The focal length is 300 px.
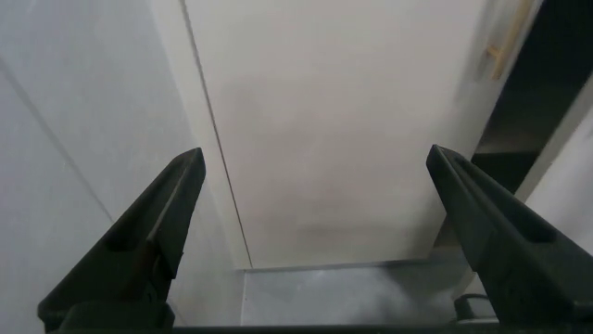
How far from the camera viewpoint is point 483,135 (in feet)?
1.489

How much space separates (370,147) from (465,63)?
0.163 meters

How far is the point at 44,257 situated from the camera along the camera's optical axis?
169mm

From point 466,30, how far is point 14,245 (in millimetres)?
430

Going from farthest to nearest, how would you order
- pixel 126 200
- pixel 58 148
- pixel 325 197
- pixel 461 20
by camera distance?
pixel 325 197 → pixel 461 20 → pixel 126 200 → pixel 58 148

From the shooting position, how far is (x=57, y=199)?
7.02 inches

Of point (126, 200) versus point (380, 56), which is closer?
point (126, 200)

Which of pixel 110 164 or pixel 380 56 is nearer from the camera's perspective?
pixel 110 164

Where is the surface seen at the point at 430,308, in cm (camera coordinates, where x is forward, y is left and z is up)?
(71.9, -32.8, -33.0)

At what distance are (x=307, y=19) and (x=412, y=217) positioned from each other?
1.418ft

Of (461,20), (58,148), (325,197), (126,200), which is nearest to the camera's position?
(58,148)

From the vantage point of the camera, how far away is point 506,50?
345 mm

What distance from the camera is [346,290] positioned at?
750 millimetres

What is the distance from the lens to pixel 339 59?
1.153 ft

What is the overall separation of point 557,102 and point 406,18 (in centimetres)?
28.0

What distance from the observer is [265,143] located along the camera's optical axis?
0.436 m

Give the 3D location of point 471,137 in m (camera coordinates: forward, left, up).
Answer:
(0.455, -0.269, 0.051)

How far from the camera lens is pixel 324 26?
1.059 ft

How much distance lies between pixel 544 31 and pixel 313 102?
0.924 feet

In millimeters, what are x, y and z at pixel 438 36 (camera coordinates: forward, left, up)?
(339, -164, 153)

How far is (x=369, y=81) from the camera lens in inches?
14.72

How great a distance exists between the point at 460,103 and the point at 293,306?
57.2 cm

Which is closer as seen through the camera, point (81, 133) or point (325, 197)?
point (81, 133)
